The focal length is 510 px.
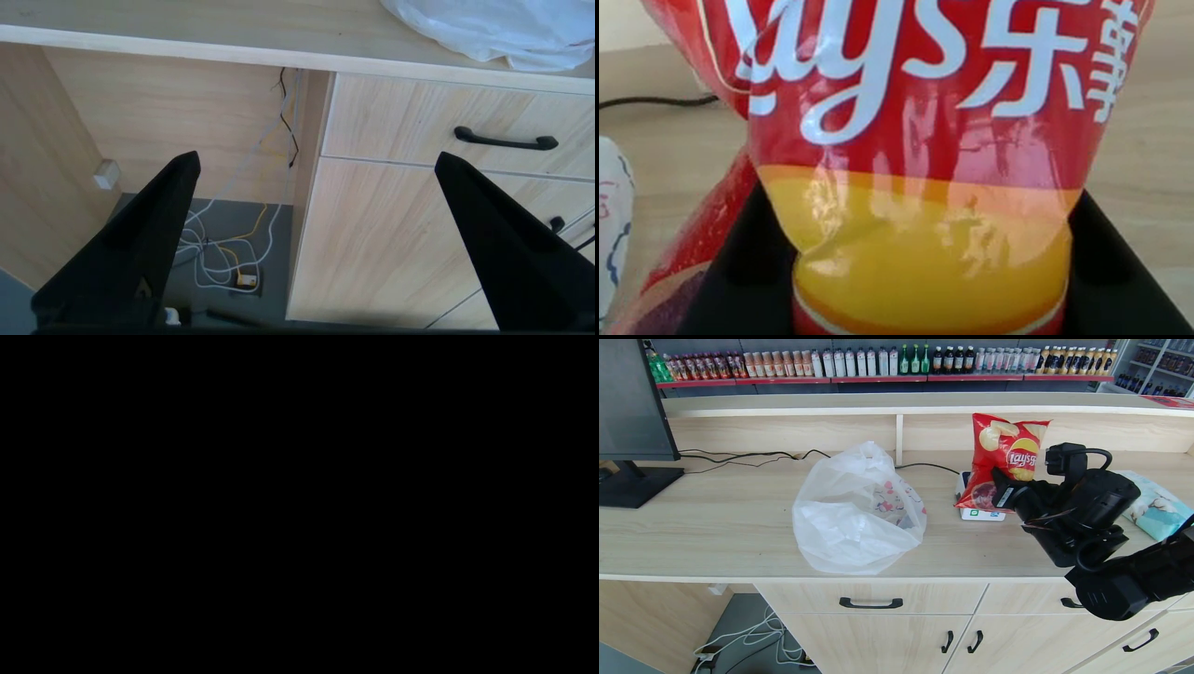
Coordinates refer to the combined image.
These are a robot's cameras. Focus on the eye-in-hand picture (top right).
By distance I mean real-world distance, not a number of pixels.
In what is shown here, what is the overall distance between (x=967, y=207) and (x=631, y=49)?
0.54 meters

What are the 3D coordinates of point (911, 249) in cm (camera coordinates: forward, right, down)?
(6.6, 0.2, 1.0)

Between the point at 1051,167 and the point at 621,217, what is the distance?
27.9 cm

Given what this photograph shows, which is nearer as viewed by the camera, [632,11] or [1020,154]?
[1020,154]

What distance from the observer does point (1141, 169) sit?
0.30m

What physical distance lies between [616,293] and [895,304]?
26.7 cm

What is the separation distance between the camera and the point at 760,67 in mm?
64

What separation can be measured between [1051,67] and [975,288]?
0.03 meters

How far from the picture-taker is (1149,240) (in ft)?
0.86

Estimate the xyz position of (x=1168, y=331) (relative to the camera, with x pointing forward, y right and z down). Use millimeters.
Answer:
(74, 38, 23)

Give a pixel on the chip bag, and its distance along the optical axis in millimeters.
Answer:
[931,105], 62 millimeters

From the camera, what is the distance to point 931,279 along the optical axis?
67mm

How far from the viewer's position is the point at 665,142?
1.244 ft

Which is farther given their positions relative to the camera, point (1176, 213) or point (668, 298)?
point (1176, 213)

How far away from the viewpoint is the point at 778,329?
0.241 feet

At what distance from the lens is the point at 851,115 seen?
0.06m

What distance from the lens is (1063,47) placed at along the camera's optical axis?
0.06 meters

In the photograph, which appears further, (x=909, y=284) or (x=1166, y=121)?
(x=1166, y=121)
